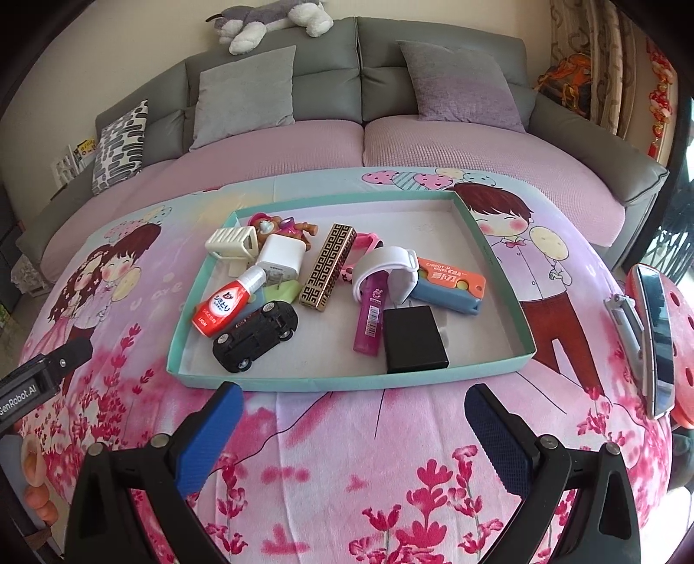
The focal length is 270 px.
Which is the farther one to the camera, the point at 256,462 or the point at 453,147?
the point at 453,147

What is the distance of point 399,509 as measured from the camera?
130mm

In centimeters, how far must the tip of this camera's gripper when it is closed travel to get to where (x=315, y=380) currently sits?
4.7

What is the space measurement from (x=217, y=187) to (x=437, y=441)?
1.813 feet

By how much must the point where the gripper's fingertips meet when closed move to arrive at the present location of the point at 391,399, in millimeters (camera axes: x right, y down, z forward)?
(27, 30, 51)

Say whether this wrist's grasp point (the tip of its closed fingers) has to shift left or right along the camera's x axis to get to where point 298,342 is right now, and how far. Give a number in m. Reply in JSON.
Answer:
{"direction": "left", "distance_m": 0.046}

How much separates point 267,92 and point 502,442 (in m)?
1.043

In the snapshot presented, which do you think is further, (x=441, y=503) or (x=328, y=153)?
(x=328, y=153)

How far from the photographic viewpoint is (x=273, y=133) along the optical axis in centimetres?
66.5

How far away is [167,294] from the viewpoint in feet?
0.898

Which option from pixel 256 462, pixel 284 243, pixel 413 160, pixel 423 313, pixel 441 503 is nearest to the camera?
pixel 441 503

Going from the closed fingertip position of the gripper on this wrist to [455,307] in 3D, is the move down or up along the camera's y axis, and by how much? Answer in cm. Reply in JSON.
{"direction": "up", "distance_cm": 3.6}

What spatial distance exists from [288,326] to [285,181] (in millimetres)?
309

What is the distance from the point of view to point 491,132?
0.607 m

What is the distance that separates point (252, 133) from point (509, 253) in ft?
2.791

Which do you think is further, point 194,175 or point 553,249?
point 194,175

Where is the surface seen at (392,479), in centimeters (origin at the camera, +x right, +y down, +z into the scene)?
(2.6, 11.1, 14.4)

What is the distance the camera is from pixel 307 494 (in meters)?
0.139

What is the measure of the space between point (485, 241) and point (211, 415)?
26.6 centimetres

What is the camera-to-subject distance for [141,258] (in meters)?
0.327

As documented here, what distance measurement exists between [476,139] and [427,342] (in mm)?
648

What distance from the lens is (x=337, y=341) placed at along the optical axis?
0.215m

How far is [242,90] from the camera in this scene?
652 mm

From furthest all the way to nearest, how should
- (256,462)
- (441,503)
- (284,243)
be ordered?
(284,243), (256,462), (441,503)

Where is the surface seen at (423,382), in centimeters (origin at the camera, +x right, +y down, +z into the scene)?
(5.0, 5.3, 17.7)

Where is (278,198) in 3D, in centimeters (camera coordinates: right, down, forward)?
(-11.4, -16.7, 37.6)

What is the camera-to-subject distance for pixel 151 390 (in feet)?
0.622
